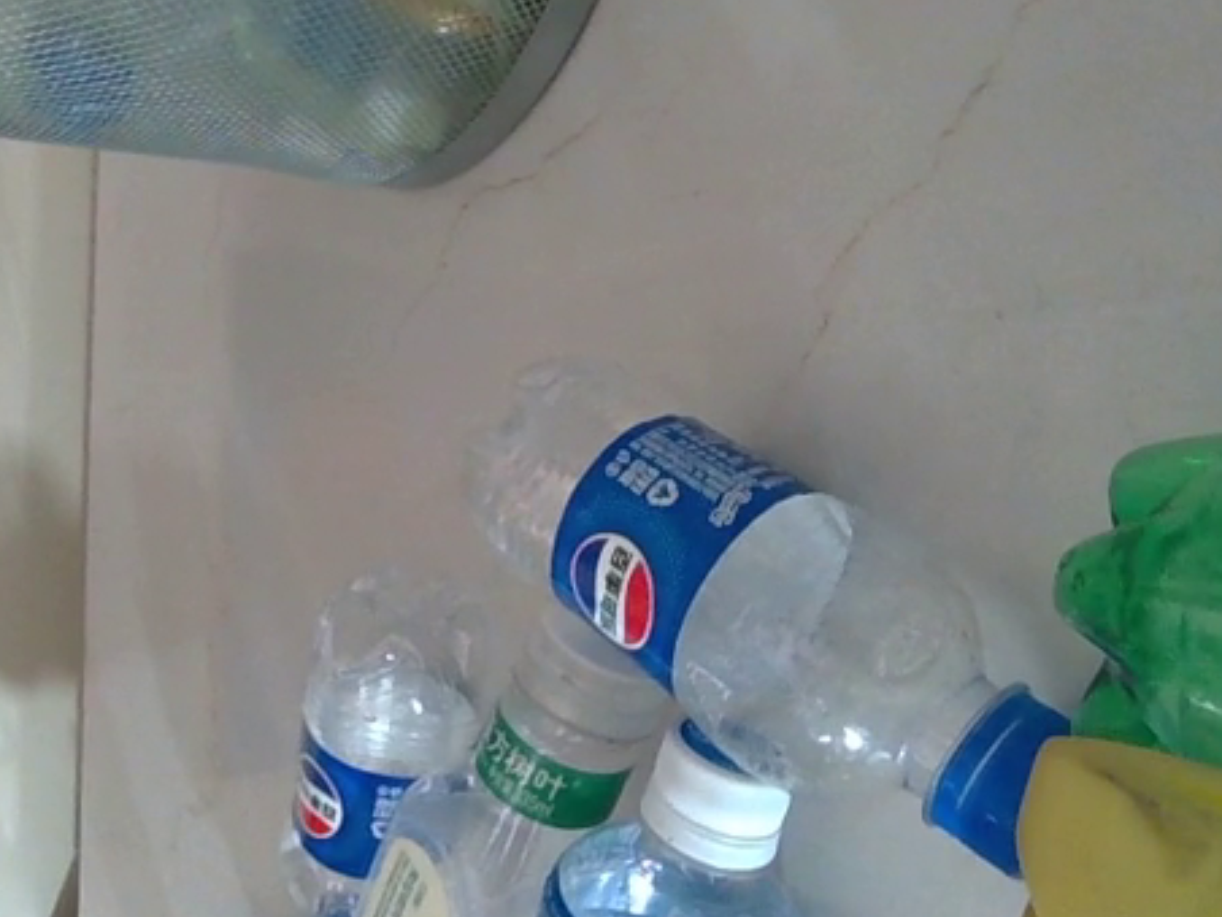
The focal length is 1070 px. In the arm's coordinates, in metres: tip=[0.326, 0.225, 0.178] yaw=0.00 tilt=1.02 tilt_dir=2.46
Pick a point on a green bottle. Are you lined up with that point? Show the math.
Green bottle: pixel (1212, 596)
Where the gripper would land if lowered straight down: (1085, 667)
Offset right in the image: about 0.021 m
Offset up in the image: about 0.012 m
Image right, in the arm's axes = (cos(yaw), sin(yaw)) = (cos(0.00), sin(0.00)) = (1.000, 0.000)
Image up, in the arm's axes = (-sin(yaw), cos(yaw)) = (0.000, 1.000)
Move = offset right * image right + offset up * image up = 0.021 * (1.000, 0.000) + 0.012 * (0.000, 1.000) = (0.021, 0.012) m
Target = tip + move = (0.326, 0.225) + (0.021, 0.012) = (0.347, 0.237) m
Length of the move = sqrt(0.021^2 + 0.012^2) = 0.024 m
Lined up (within 0.02 m)? 0.024 >= 0.02, so no
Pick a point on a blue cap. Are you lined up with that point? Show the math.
Blue cap: pixel (980, 785)
Where the gripper would land if lowered straight down: (1085, 667)
Offset right in the image: about -0.021 m
Offset up in the image: about -0.024 m
Image right, in the arm's axes = (cos(yaw), sin(yaw)) = (cos(0.00), sin(0.00)) = (1.000, 0.000)
Image up, in the arm's axes = (-sin(yaw), cos(yaw)) = (0.000, 1.000)
Move = offset right * image right + offset up * image up = -0.021 * (1.000, 0.000) + (-0.024) * (0.000, 1.000) = (-0.021, -0.024) m
Target = tip + move = (0.326, 0.225) + (-0.021, -0.024) = (0.305, 0.201) m
Length of the move = sqrt((-0.021)^2 + (-0.024)^2) = 0.032 m
Lined up (within 0.02 m)? 0.032 >= 0.02, so no
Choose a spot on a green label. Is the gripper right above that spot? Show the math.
Green label: pixel (563, 796)
Where the gripper would land if lowered straight down: (1085, 667)
Offset right in the image: about -0.130 m
Offset up in the image: about -0.048 m
Image right, in the arm's axes = (cos(yaw), sin(yaw)) = (cos(0.00), sin(0.00)) = (1.000, 0.000)
Image up, in the arm's axes = (-sin(yaw), cos(yaw)) = (0.000, 1.000)
Move = offset right * image right + offset up * image up = -0.130 * (1.000, 0.000) + (-0.048) * (0.000, 1.000) = (-0.130, -0.048) m
Target = tip + move = (0.326, 0.225) + (-0.130, -0.048) = (0.196, 0.177) m
Length of the move = sqrt((-0.130)^2 + (-0.048)^2) = 0.139 m
Lined up (within 0.02 m)? 0.139 >= 0.02, so no
